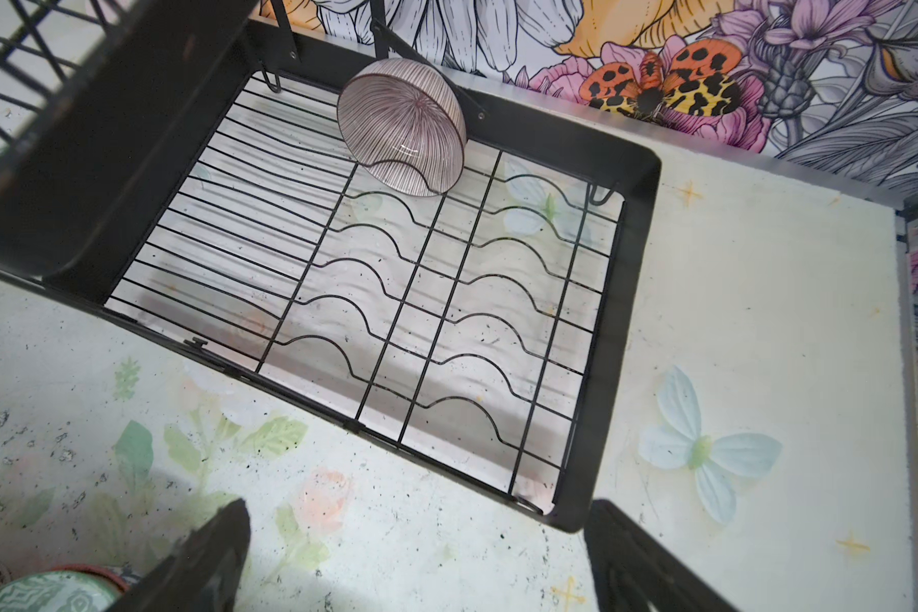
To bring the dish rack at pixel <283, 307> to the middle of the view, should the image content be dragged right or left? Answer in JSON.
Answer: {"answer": "right"}
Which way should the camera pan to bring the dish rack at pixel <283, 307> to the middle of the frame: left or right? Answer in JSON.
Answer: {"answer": "left"}
